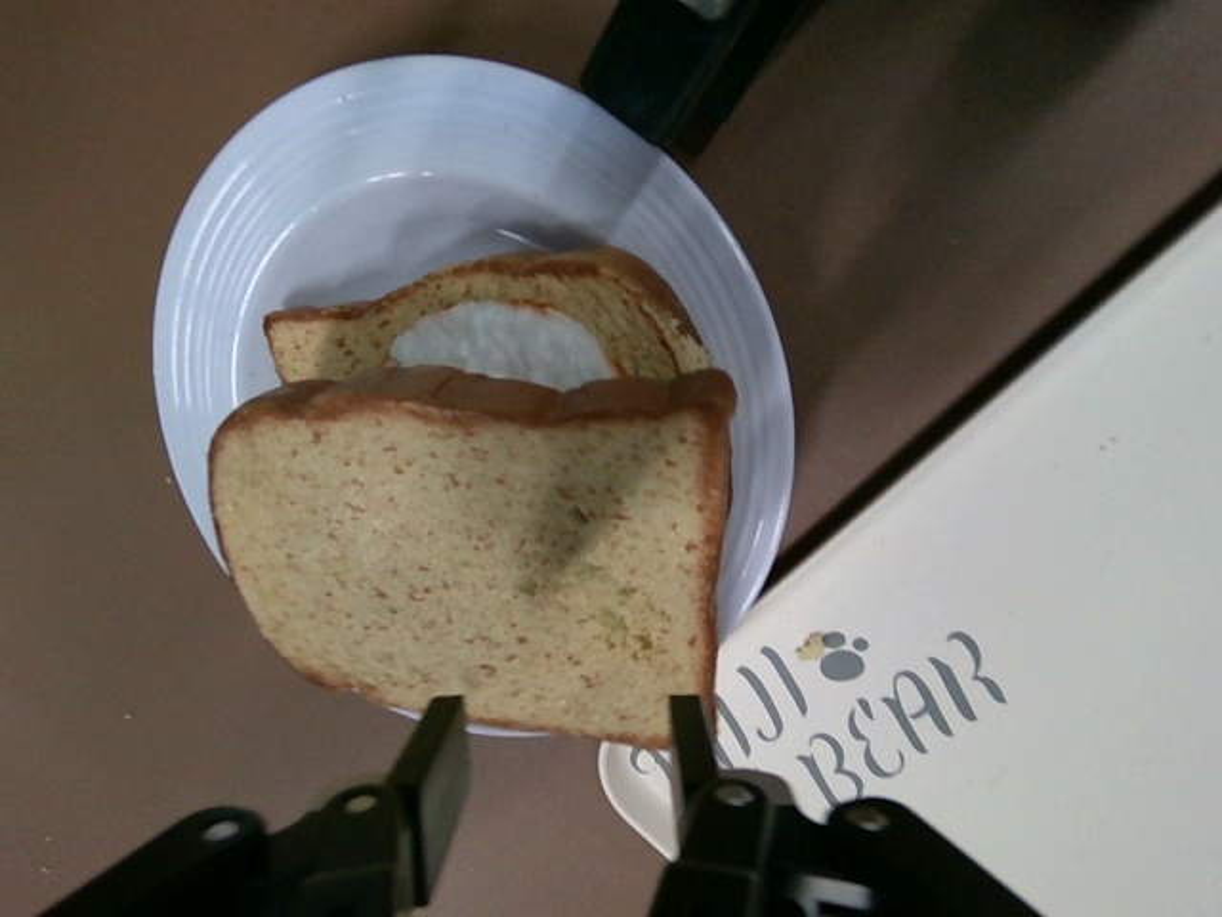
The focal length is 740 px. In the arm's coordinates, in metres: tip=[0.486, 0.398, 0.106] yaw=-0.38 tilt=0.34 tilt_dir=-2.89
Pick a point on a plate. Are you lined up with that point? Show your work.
Plate: at (392, 170)
Spot straight below the gripper: (613, 638)
Offset right in the picture ≈ -0.077 m
Offset up in the picture ≈ 0.123 m
Picture right, in the arm's axes = (cos(yaw), sin(yaw)) = (cos(-0.38), sin(-0.38)) = (0.929, -0.371)
Picture up, in the arm's axes = (-sin(yaw), cos(yaw)) = (0.371, 0.929)
Move = offset right × picture right + offset up × picture up = -0.077 × (0.929, -0.371) + 0.123 × (0.371, 0.929) = (-0.026, 0.143) m
New position = tip + move = (0.486, 0.398) + (-0.026, 0.143) = (0.460, 0.541) m
Length of the move = √((-0.026)² + 0.143²) = 0.145 m
Lined up (within 0.02 m)? 0.145 ≥ 0.02, so no
